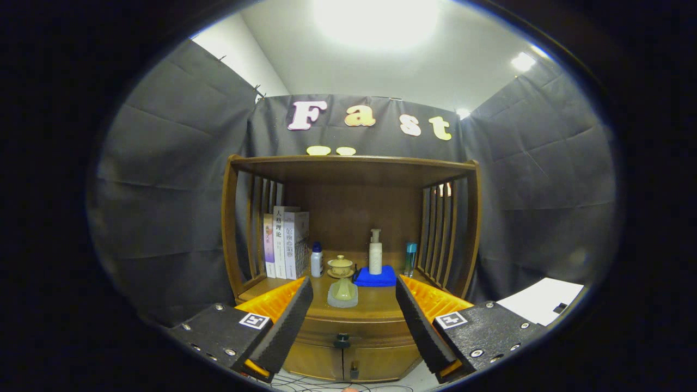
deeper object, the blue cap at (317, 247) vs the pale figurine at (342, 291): the blue cap
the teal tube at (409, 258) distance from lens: 56 cm
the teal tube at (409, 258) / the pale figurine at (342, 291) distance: 28 cm
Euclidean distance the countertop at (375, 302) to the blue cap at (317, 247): 26 cm
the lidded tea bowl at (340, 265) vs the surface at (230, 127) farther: the surface at (230, 127)
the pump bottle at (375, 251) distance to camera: 56 cm
